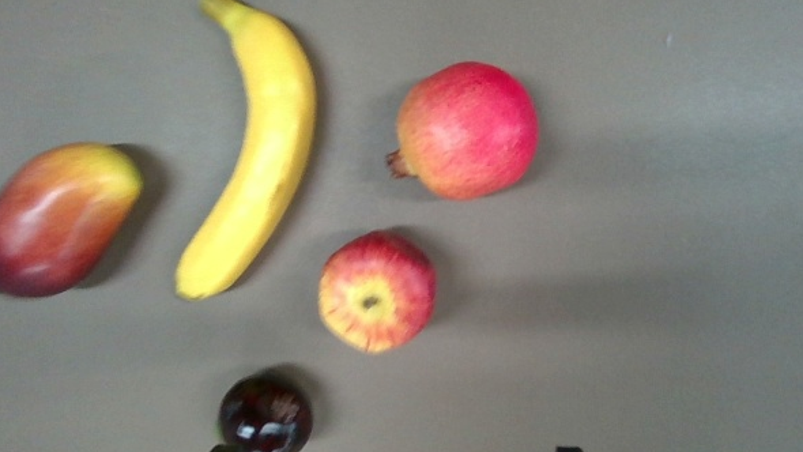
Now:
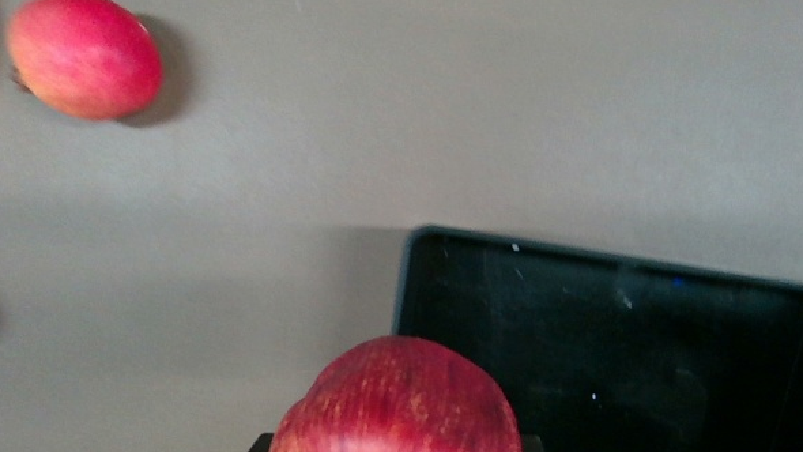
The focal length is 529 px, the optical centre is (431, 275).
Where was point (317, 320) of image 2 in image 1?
[683, 382]
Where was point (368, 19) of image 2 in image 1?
[748, 46]
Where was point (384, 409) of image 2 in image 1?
moved
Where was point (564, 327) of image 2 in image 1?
out of view
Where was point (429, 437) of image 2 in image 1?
moved
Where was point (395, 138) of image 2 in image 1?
[776, 177]
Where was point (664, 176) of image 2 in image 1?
out of view
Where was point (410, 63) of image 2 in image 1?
[796, 90]
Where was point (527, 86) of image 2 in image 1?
out of view
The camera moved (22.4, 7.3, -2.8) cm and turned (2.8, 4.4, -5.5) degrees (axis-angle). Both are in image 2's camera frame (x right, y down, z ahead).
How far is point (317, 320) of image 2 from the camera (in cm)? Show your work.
Same point in image 1: (683, 382)
Lens distortion: small
Without the rotation = (683, 382) rotated by (-2.8, -4.4, 5.5) degrees = (625, 427)
Parallax in x = 625 − 317 = 308 px
Pixels from centre = 625 − 431 = 194 px
Depth = (focal length × move right − pixels from centre × move ahead) / parallax = (529 × 22.4 − 194 × (-2.8)) / 308 = (11849.6 − (-543.2)) / 308 = 12392.8 / 308 = 40.2 cm
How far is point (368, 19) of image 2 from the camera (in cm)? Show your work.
Same point in image 1: (748, 46)
Lens distortion: small
Without the rotation = (748, 46) rotated by (-2.8, -4.4, 5.5) degrees = (708, 112)
Parallax in x = 708 − 368 = 340 px
Pixels from centre = 708 − 431 = 277 px
Depth = (focal length × move right − pixels from centre × move ahead) / parallax = (529 × 22.4 − 277 × (-2.8)) / 340 = (11849.6 − (-775.6)) / 340 = 12625.2 / 340 = 37.1 cm
